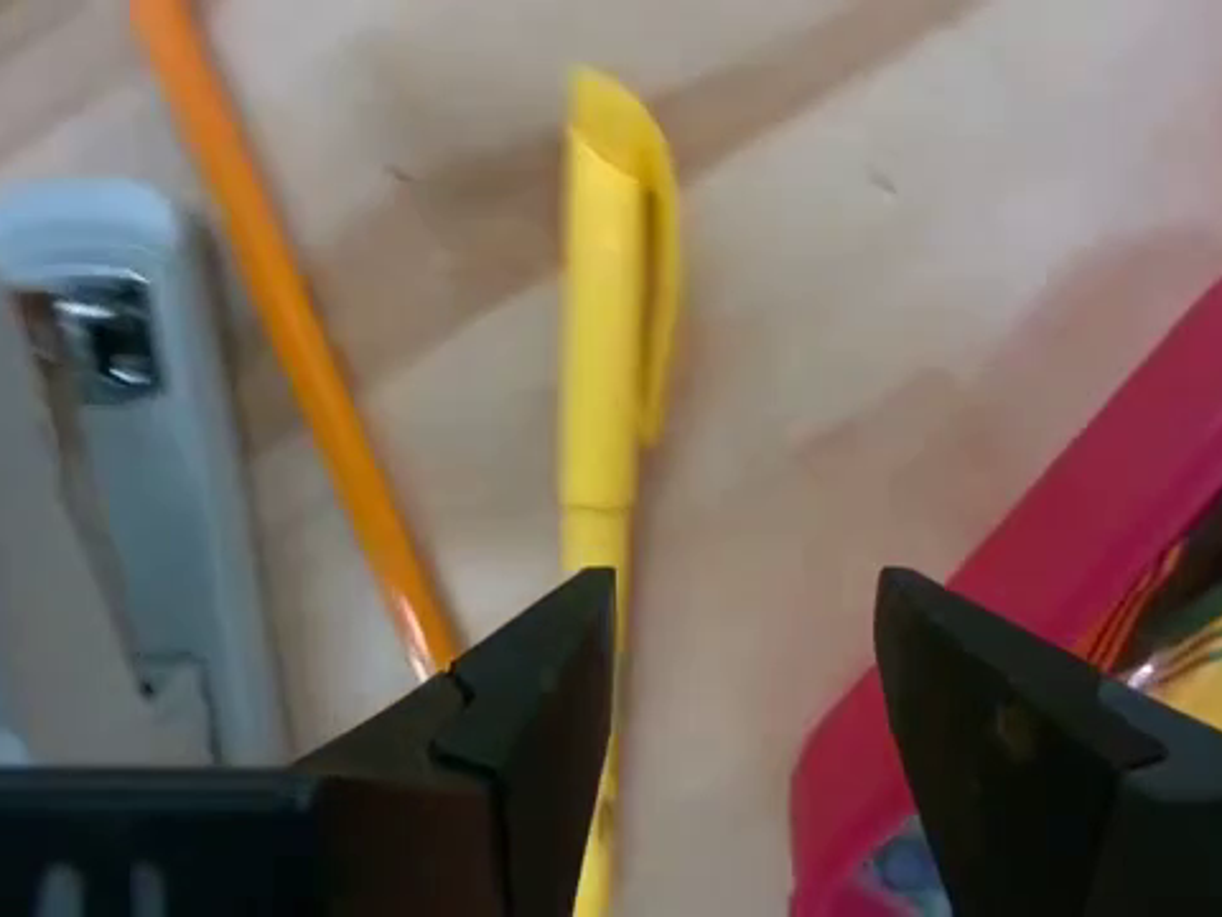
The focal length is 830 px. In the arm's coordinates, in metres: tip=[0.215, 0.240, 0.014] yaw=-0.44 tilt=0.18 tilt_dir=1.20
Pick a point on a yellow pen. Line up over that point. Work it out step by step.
Yellow pen: pixel (612, 383)
Going straight down, the gripper lands at: (750, 558)
Offset right in the image: about -0.022 m
Offset up in the image: about 0.028 m
Image right, in the arm's axes = (cos(yaw), sin(yaw)) = (cos(-0.44), sin(-0.44)) = (0.905, -0.426)
Image up, in the arm's axes = (-sin(yaw), cos(yaw)) = (0.426, 0.905)
Move = offset right * image right + offset up * image up = -0.022 * (0.905, -0.426) + 0.028 * (0.426, 0.905) = (-0.008, 0.035) m
Goal = tip + move = (0.215, 0.240) + (-0.008, 0.035) = (0.207, 0.275) m
Distance to move = sqrt((-0.008)^2 + 0.035^2) = 0.036 m
Already lined up (within 0.02 m)? 0.036 >= 0.02, so no
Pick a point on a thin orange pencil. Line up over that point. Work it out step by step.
Thin orange pencil: pixel (299, 332)
Going straight down, the gripper lands at: (750, 558)
Offset right in the image: about -0.070 m
Offset up in the image: about 0.037 m
Image right, in the arm's axes = (cos(yaw), sin(yaw)) = (cos(-0.44), sin(-0.44)) = (0.905, -0.426)
Image up, in the arm's axes = (-sin(yaw), cos(yaw)) = (0.426, 0.905)
Move = offset right * image right + offset up * image up = -0.070 * (0.905, -0.426) + 0.037 * (0.426, 0.905) = (-0.048, 0.063) m
Goal = tip + move = (0.215, 0.240) + (-0.048, 0.063) = (0.167, 0.303) m
Distance to move = sqrt((-0.048)^2 + 0.063^2) = 0.079 m
Already lined up (within 0.02 m)? 0.079 >= 0.02, so no
